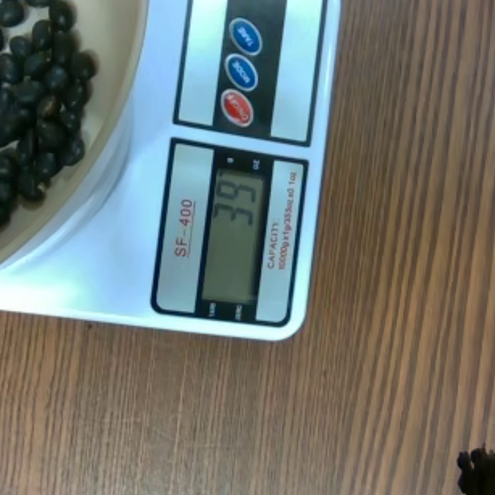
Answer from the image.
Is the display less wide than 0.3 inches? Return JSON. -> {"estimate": false}
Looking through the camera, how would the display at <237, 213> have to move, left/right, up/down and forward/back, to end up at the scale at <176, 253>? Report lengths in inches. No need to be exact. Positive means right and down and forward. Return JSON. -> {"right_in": -1, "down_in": 1, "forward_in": 0}
